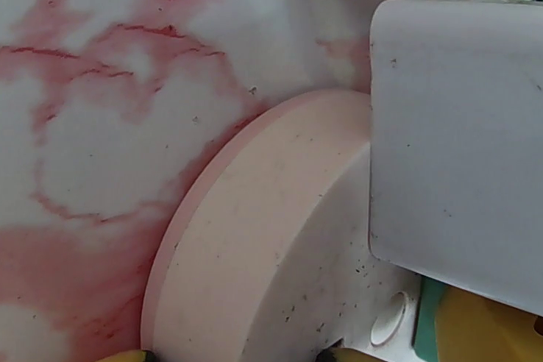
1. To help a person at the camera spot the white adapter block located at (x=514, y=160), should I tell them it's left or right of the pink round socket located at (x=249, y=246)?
Right
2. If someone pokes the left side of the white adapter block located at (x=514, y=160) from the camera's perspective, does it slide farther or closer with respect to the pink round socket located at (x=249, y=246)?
Farther
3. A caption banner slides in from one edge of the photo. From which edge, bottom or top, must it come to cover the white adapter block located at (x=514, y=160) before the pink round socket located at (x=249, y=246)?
Top
